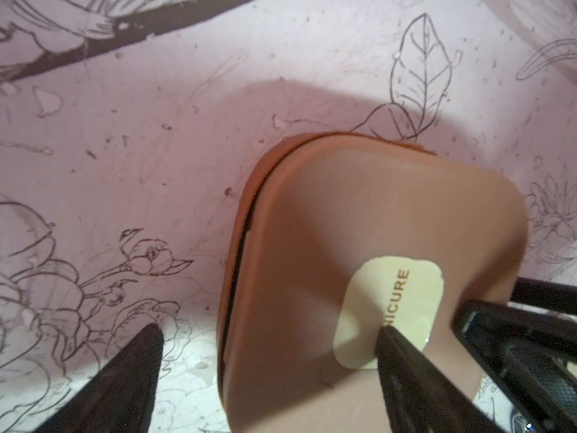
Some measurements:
Question: What translation, sideways and vertical only, points the jaws at the tan case near <345, 199>?
A) left by 2.2cm, up by 5.0cm
B) right by 2.2cm, up by 5.0cm
C) right by 2.2cm, down by 5.0cm
D) left by 2.2cm, down by 5.0cm
Answer: B) right by 2.2cm, up by 5.0cm

Question: Along the gripper's forward direction, how far do the fingertips have left to the tan case near <345, 199>?
Answer: 0.8cm

